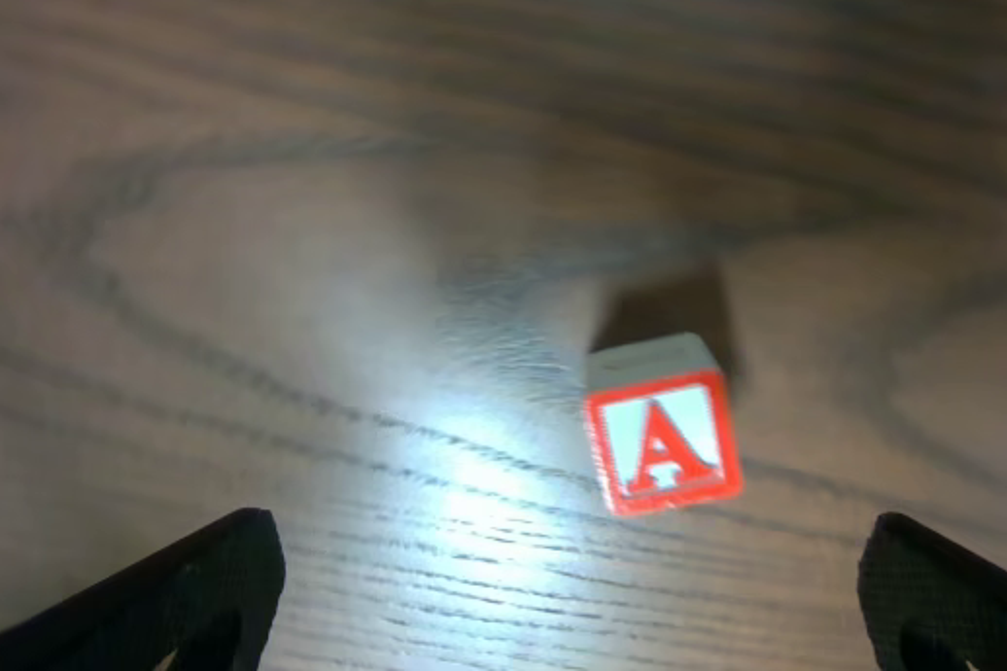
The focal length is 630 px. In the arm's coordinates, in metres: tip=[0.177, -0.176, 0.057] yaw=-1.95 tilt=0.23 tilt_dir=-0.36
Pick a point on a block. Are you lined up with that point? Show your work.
Block: pixel (658, 391)
Where the gripper would land: (562, 391)
Offset right in the image ≈ 0.020 m
Offset up in the image ≈ 0.011 m
Image right, in the arm's axes = (cos(yaw), sin(yaw)) = (cos(-1.95), sin(-1.95)) = (-0.370, -0.929)
Image up, in the arm's axes = (-sin(yaw), cos(yaw)) = (0.929, -0.370)
Move = offset right × image right + offset up × image up = 0.020 × (-0.370, -0.929) + 0.011 × (0.929, -0.370) = (0.003, -0.023) m
New position = tip + move = (0.177, -0.176) + (0.003, -0.023) = (0.180, -0.199) m
Distance to move = √(0.003² + (-0.023)²) = 0.023 m
Lined up (within 0.02 m)? 0.023 ≥ 0.02, so no
